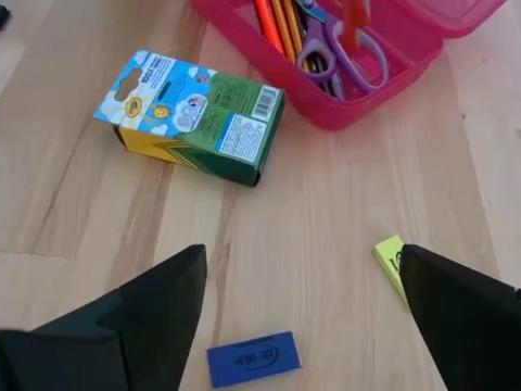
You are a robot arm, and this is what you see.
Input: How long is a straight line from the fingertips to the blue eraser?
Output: 0.113 meters
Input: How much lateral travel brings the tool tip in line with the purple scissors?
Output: Right 0.048 meters
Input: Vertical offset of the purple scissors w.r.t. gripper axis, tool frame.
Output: Up 0.063 meters
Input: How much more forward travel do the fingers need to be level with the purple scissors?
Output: 0.222 meters
